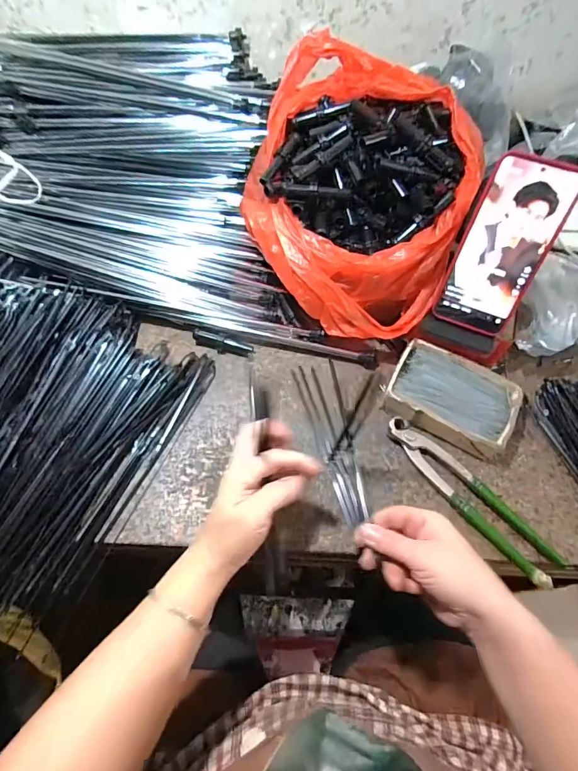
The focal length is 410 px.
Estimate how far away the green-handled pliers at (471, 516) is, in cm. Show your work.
Edge pixels: (388, 428), (552, 580)
Physical size parallel to the image plane: about 22.3 cm
Size in pixels = sqrt((552 - 388)^2 + (580 - 428)^2) = 224 px
Distance = focal length * physical size / size in pixels = 410 * 22.3 / 224 = 40.8 cm
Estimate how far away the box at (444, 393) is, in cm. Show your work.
Edge pixels: (395, 369), (515, 429)
Physical size parallel to the image plane: about 14.7 cm
Size in pixels = sqrt((515 - 395)^2 + (429 - 369)^2) = 134 px
Distance = focal length * physical size / size in pixels = 410 * 14.7 / 134 = 45.0 cm
